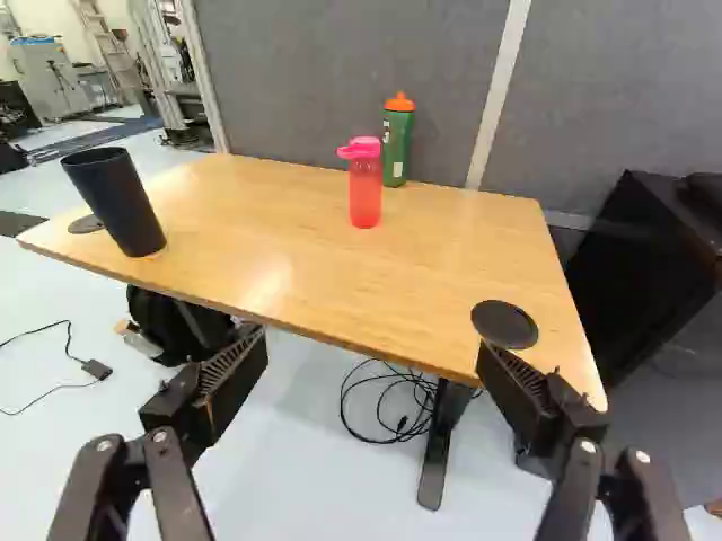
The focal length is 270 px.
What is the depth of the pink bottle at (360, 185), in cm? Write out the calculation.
Real size ≈ 17.5 cm
Edge pixels: (357, 136), (364, 227)
Size in the image = sqrt((364 - 357)^2 + (227 - 136)^2) = 91 px
Distance = focal length * real size / size in the image = 270 * 17.5 / 91 = 51.9 cm
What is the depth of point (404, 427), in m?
0.899
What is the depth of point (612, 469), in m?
0.099
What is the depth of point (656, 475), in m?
0.090
